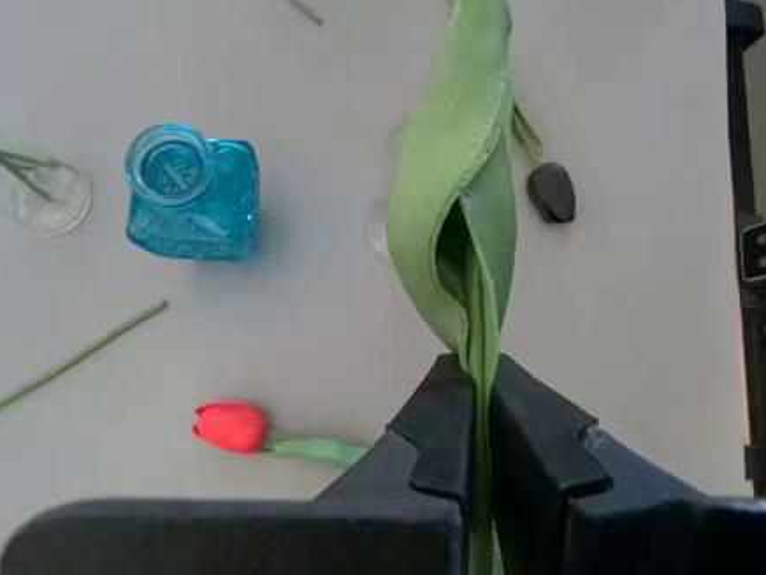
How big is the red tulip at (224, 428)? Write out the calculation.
Real size ≈ 4.5 cm
Opposite edges: (194, 428), (266, 428)
Size in the image = 266 - 194 = 72 px
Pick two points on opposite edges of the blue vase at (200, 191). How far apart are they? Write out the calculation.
Real size ≈ 6.9 cm
Opposite edges: (132, 191), (257, 191)
Size in the image = 257 - 132 = 125 px
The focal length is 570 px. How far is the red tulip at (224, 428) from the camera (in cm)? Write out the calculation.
Distance from the camera = focal length · real size / size in the image = 570 · 4.5 / 72 = 35.6 cm
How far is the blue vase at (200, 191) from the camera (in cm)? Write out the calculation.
Distance from the camera = focal length · real size / size in the image = 570 · 6.9 / 125 = 31.5 cm
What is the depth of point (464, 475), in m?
0.065
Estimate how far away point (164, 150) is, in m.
0.296
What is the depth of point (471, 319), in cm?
9.7
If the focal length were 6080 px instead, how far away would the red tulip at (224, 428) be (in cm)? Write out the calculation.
Distance from the camera = focal length · real size / size in the image = 6080 · 4.5 / 72 = 380.0 cm
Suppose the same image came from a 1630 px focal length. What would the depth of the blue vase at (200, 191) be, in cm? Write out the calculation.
Distance from the camera = focal length · real size / size in the image = 1630 · 6.9 / 125 = 90.0 cm
